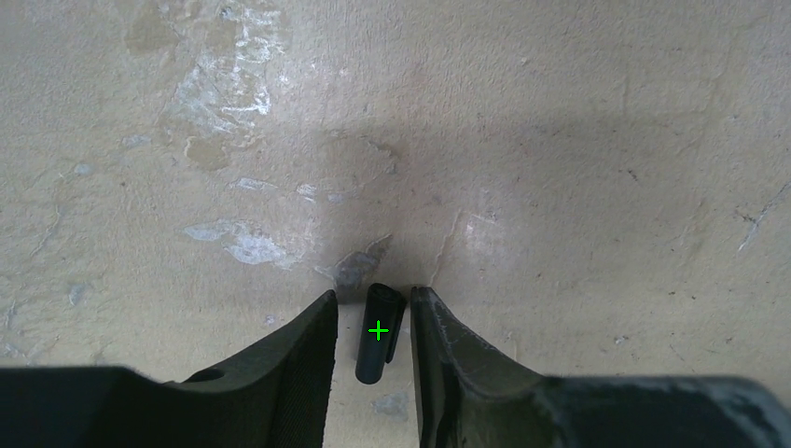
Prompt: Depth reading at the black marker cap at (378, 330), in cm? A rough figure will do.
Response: Approximately 15 centimeters.

